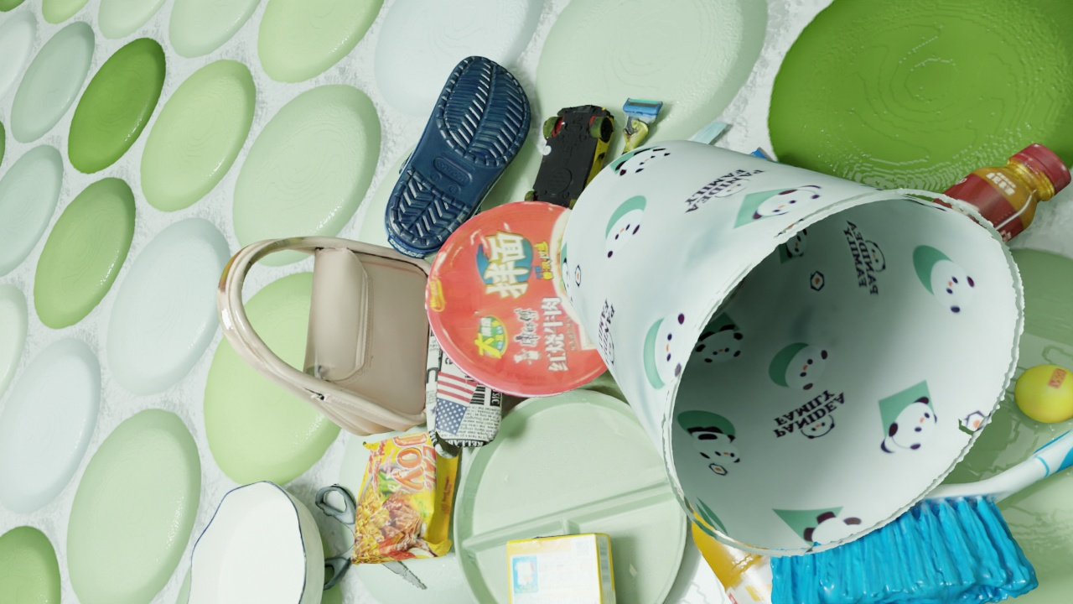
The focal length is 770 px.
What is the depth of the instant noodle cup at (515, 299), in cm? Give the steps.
Endpoints: (496, 206), (541, 397)
True span ~ 18.3 cm
Span in pixels = sqrt((541 - 496)**2 + (397 - 206)**2) = 196 px
Depth = focal length * true span / span in pixels = 770 * 18.3 / 196 = 71.9 cm
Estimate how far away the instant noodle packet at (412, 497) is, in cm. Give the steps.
Endpoints: (405, 434), (405, 560)
True span ~ 12.5 cm
Span in pixels = 560 - 434 = 126 px
Depth = focal length * true span / span in pixels = 770 * 12.5 / 126 = 76.4 cm
